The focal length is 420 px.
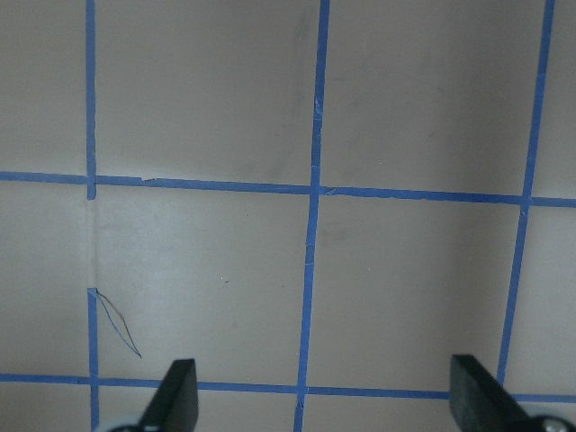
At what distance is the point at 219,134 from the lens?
1.488 feet

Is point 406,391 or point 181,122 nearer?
point 181,122

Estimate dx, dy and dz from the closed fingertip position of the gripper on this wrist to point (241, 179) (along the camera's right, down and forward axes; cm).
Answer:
(-6.5, -9.8, 30.2)

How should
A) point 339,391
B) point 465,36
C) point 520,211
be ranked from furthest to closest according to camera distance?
1. point 339,391
2. point 520,211
3. point 465,36

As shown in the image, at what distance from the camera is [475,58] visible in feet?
1.46

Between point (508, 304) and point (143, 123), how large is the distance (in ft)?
1.52

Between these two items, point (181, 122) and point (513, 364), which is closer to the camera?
point (181, 122)

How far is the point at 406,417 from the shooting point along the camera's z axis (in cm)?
51.1

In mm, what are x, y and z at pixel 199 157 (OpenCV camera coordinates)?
(-99, -63, 457)

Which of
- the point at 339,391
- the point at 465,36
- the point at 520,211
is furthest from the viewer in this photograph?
the point at 339,391

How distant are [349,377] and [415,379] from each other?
79mm

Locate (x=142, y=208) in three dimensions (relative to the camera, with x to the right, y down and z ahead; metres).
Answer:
(-0.164, -0.009, 0.465)

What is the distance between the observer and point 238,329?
1.606 feet

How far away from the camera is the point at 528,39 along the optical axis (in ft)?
1.45

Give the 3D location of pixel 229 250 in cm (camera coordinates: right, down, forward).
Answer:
(-6.8, 3.9, 47.4)

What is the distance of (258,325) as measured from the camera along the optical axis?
48.9 cm

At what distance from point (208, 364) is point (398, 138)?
340mm

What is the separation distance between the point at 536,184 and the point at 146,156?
43.4cm

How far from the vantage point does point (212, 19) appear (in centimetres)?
43.4

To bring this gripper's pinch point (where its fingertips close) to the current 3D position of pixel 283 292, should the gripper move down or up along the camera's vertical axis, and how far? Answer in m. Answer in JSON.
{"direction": "down", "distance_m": 0.030}

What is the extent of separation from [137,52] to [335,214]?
0.27 m

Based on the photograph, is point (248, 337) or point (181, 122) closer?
point (181, 122)

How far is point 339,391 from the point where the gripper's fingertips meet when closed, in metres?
0.38

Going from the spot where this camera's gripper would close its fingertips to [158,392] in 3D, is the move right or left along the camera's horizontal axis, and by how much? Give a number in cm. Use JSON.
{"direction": "left", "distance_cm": 5.0}

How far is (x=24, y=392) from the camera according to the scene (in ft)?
1.63

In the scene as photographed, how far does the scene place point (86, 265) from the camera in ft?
1.56

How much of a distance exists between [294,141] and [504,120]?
0.23 metres
